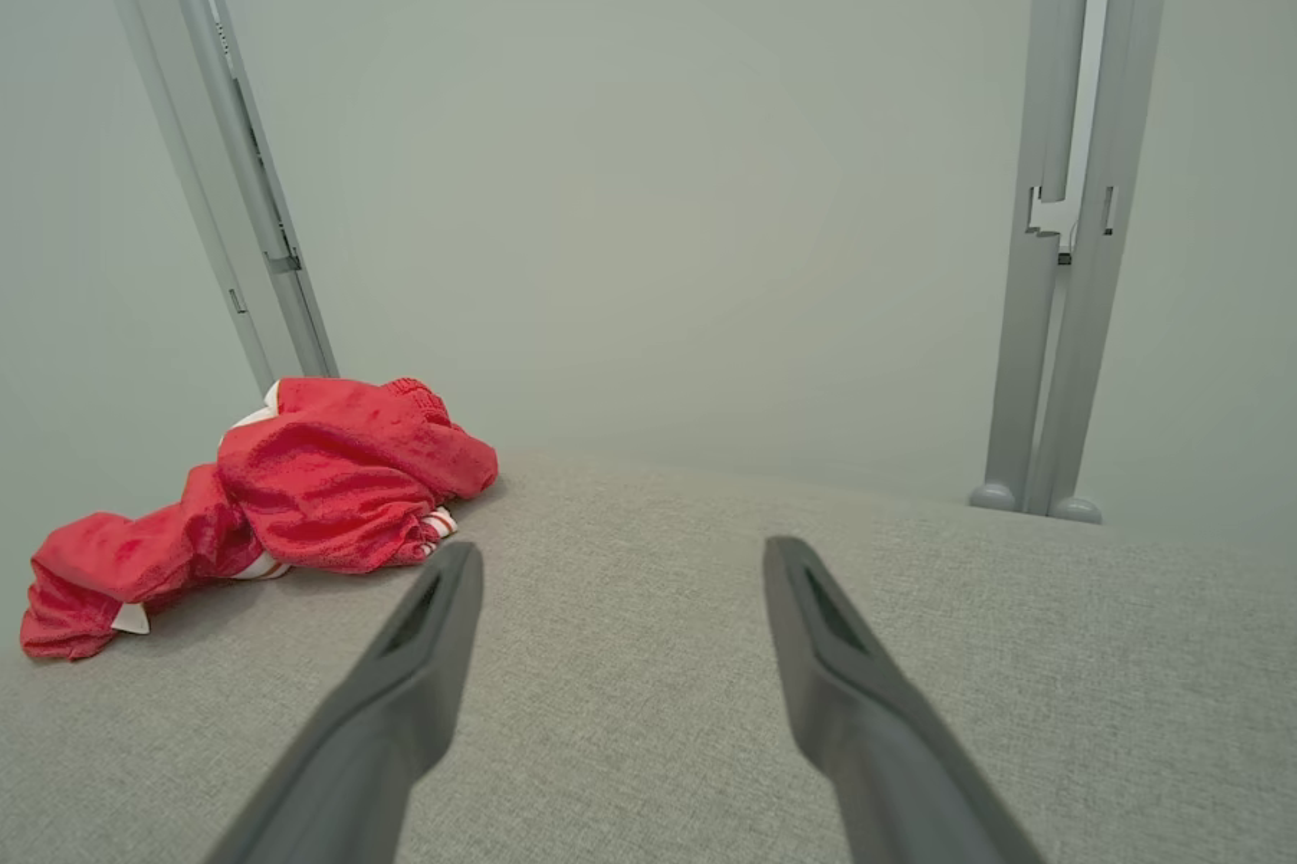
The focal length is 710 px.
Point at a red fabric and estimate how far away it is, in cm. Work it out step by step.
Pixel: (330, 476)
Endpoints: (32, 561), (470, 436)
Apparent size = √((470 − 32)² + (561 − 436)²) = 455 px
True size ≈ 26.1 cm
Distance = focal length × true size / apparent size = 710 × 26.1 / 455 = 40.7 cm
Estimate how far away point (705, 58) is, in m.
0.64
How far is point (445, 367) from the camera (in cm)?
102.8
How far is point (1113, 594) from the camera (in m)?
0.31
